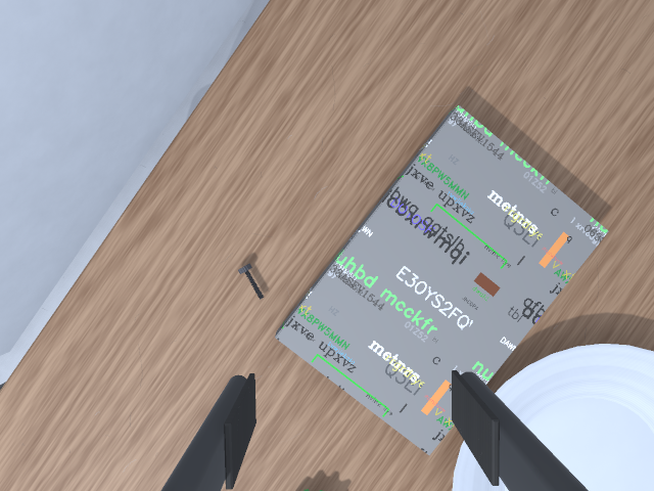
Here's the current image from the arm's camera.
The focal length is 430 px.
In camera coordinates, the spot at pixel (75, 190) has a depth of 797 millimetres.
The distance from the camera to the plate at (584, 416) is 400 millimetres.
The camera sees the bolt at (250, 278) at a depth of 375 millimetres.
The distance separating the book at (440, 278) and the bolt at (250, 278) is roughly 164 millimetres.
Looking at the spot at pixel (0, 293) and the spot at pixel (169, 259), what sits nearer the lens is the spot at pixel (169, 259).
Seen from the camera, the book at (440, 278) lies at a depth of 369 millimetres.
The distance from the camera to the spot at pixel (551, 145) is 389 millimetres.
